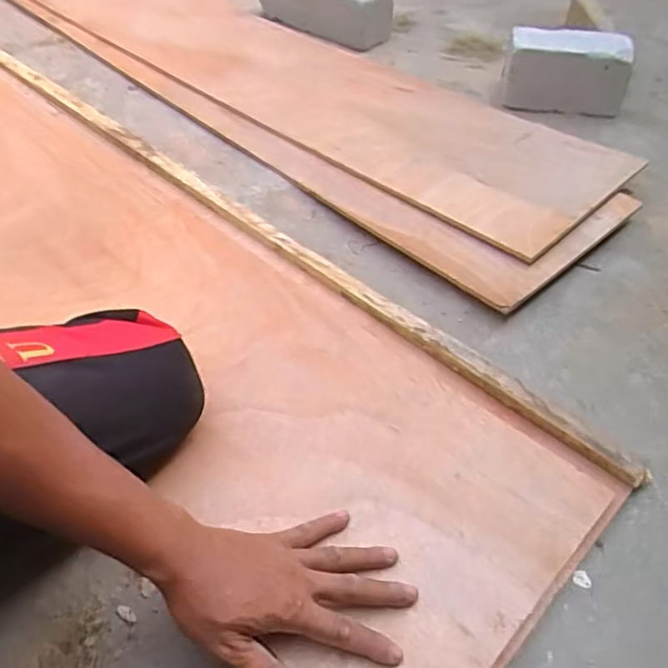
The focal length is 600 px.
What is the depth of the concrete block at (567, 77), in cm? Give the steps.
Opposite edges: (504, 65), (631, 75)
True size ~ 23.7 cm
Size in the image = sqrt((631 - 504)**2 + (75 - 65)**2) = 127 px
Distance from the camera = focal length * true size / size in the image = 600 * 23.7 / 127 = 112.0 cm
